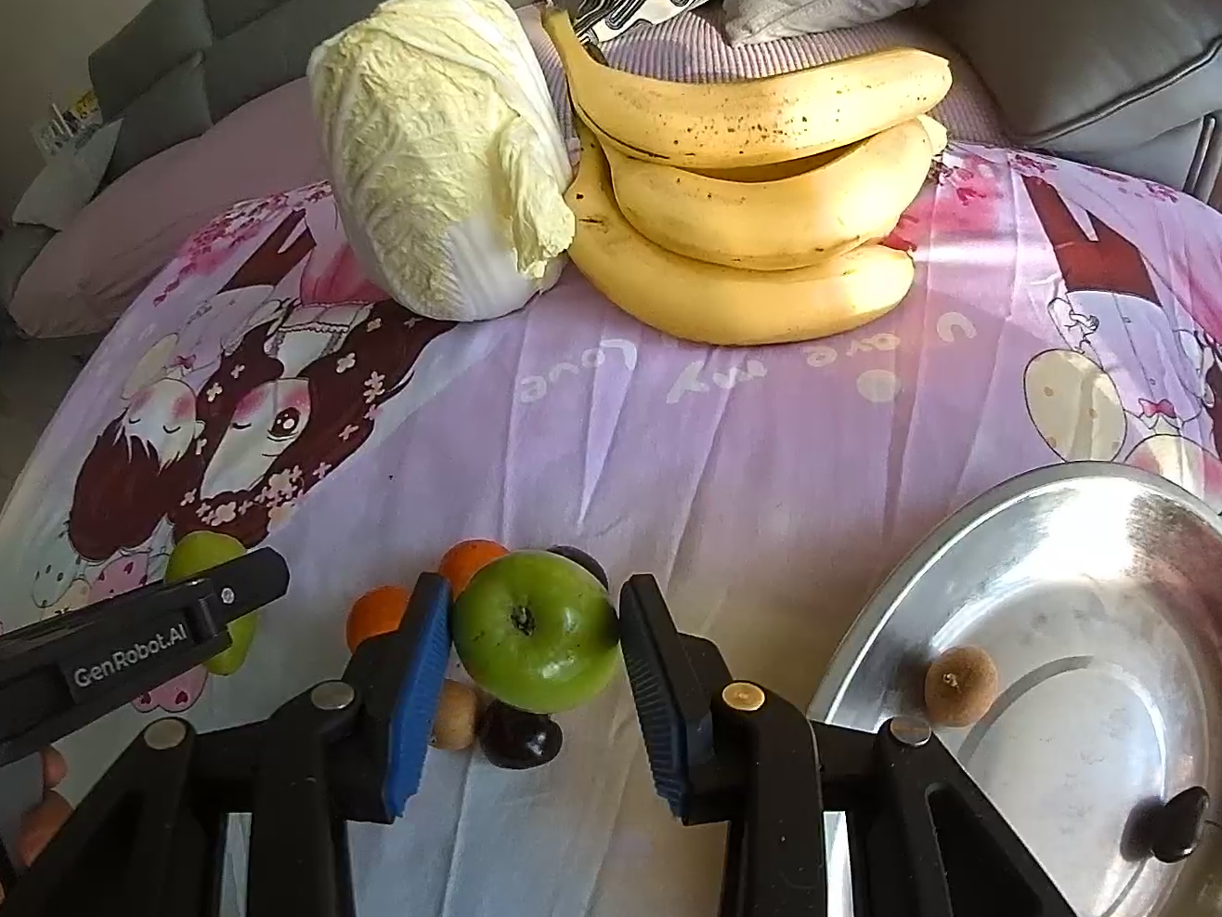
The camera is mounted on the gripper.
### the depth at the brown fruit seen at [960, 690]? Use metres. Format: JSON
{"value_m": 0.121}

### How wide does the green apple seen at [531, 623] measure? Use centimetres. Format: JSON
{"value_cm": 3.1}

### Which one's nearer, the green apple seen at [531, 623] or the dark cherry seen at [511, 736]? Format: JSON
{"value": "green apple"}

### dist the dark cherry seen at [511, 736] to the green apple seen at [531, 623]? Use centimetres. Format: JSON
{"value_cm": 8.3}

